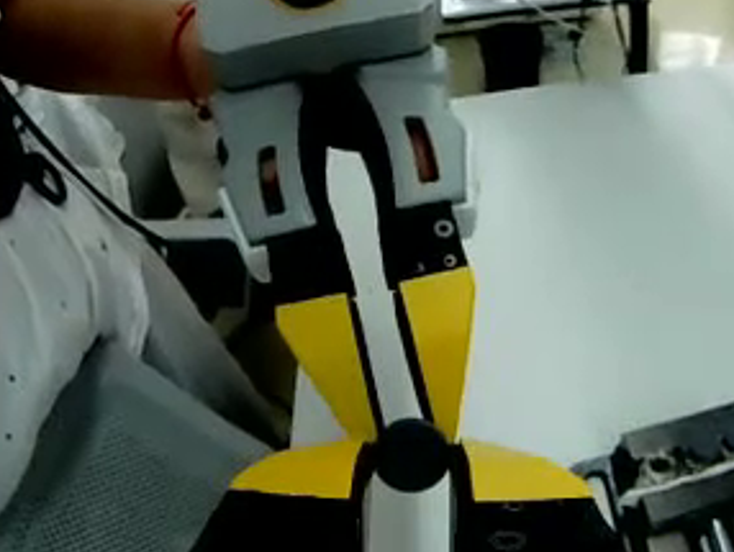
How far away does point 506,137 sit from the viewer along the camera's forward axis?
0.594 m

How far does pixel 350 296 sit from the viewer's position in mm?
147

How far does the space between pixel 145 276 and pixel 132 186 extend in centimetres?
69.1

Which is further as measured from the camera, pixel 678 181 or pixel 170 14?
pixel 678 181

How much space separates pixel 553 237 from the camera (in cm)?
46.8

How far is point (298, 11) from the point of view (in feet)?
0.483

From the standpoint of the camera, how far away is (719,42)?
216.6cm

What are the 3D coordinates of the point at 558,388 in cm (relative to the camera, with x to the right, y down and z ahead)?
(13.3, 8.3, 36.4)

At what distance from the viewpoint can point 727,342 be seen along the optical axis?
347mm

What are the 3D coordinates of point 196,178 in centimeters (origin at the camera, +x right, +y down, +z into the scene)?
(-31.1, -16.9, 94.3)

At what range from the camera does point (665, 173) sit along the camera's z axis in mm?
494

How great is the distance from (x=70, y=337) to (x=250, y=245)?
159mm

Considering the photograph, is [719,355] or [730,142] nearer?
[719,355]

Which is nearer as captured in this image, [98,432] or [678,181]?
[98,432]

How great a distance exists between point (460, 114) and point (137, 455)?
53.5cm

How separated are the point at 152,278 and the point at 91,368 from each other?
10.4 cm

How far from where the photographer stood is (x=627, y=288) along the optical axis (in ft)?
1.341

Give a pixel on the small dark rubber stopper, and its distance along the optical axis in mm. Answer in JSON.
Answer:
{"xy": [411, 458], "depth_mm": 125}
